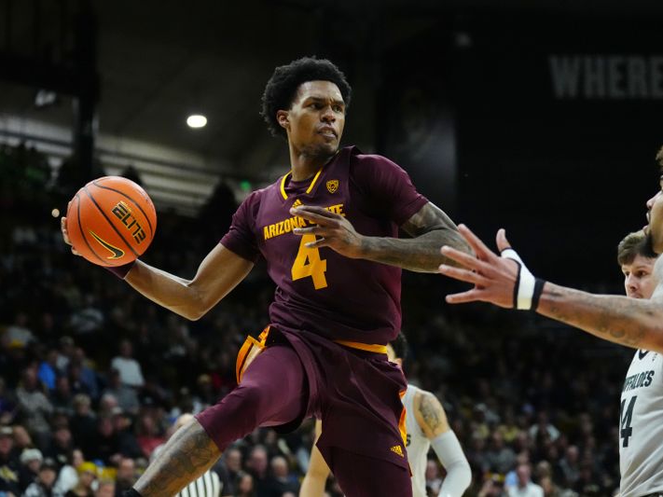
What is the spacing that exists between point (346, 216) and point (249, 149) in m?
21.9

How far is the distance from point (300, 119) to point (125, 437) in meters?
7.63

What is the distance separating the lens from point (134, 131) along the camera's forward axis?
24350 millimetres

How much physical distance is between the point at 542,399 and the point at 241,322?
253 inches

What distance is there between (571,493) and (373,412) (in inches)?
473

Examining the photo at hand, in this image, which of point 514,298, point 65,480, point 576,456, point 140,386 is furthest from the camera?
point 576,456

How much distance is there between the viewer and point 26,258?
15.7m

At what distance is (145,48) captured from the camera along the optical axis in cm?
2312

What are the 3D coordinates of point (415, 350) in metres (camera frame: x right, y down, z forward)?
(1.71, 2.07, 20.21)

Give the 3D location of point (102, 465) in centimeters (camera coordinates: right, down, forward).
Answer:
(-263, 249, 1136)

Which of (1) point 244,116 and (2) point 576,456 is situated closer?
(2) point 576,456

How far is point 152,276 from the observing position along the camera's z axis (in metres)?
4.98

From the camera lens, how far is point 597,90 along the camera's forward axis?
73.7 feet

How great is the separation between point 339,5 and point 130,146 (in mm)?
6344

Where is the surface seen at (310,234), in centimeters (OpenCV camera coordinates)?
(-9, -6, 399)

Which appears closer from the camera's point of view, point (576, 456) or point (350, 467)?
point (350, 467)

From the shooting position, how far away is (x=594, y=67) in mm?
22515

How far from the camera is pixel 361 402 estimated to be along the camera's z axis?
14.3ft

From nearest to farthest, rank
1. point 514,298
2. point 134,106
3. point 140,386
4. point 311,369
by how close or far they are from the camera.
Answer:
point 514,298 → point 311,369 → point 140,386 → point 134,106

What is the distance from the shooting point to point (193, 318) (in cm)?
502

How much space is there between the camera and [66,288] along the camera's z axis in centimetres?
1535

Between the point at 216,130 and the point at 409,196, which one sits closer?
the point at 409,196

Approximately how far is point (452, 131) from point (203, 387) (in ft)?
33.7
